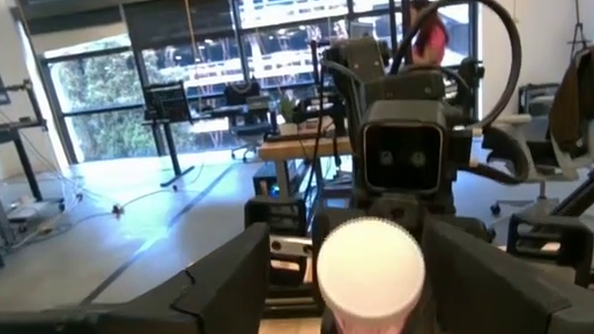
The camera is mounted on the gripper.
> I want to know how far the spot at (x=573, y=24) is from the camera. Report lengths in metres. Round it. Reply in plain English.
It's about 3.8 m away.
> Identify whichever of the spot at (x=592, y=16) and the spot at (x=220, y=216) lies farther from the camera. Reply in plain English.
Looks like the spot at (x=592, y=16).
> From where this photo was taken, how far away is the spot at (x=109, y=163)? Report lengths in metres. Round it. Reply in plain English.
5.0 m or so.
